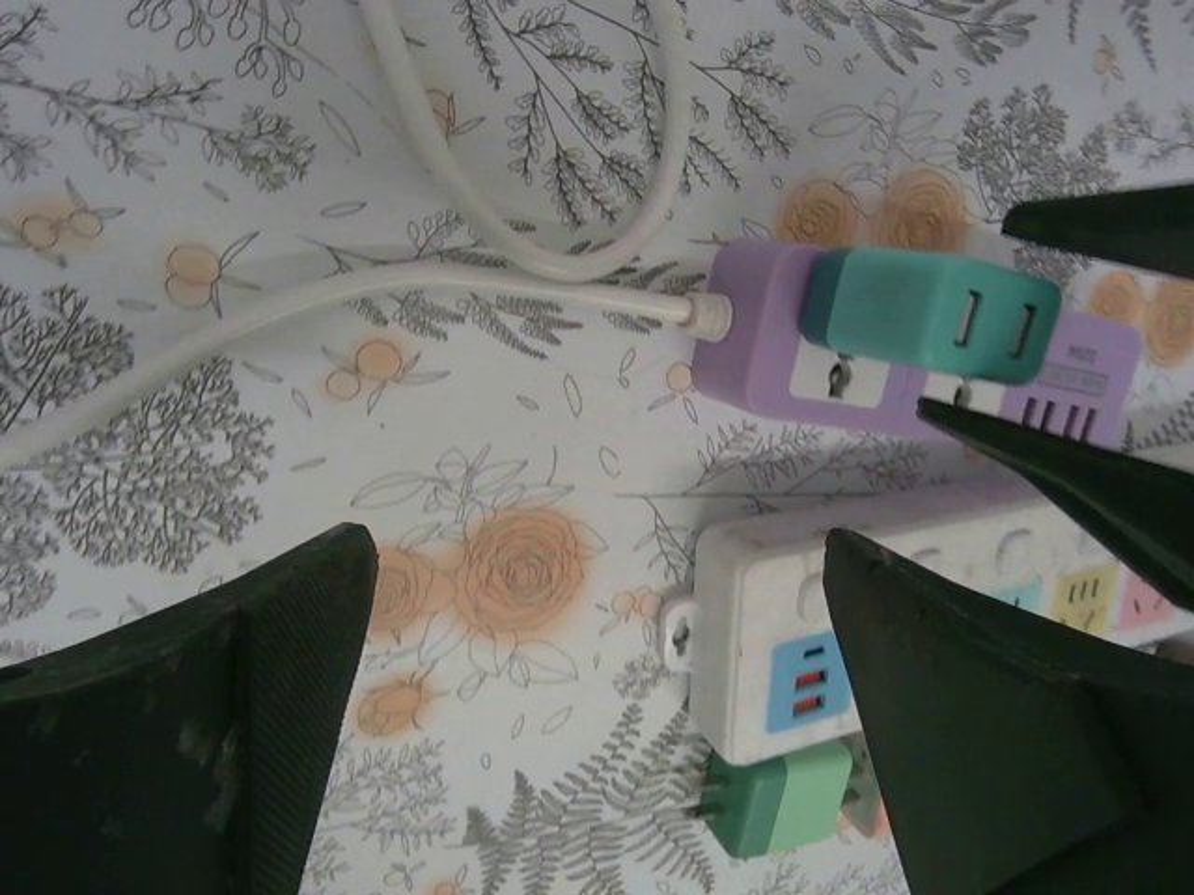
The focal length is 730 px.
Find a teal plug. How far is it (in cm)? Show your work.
Pixel: (959, 316)
Endpoints: (808, 288), (1050, 332)
Span in pixels = √((1050 − 808)² + (332 − 288)²) = 246 px
Real span ≈ 5.7 cm
Depth = focal length × real span ÷ span in pixels = 730 × 5.7 ÷ 246 = 16.9 cm
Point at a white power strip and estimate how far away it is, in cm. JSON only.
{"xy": [769, 688], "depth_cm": 23.4}
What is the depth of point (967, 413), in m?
0.167
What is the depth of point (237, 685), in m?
0.093
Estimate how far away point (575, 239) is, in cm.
20.3
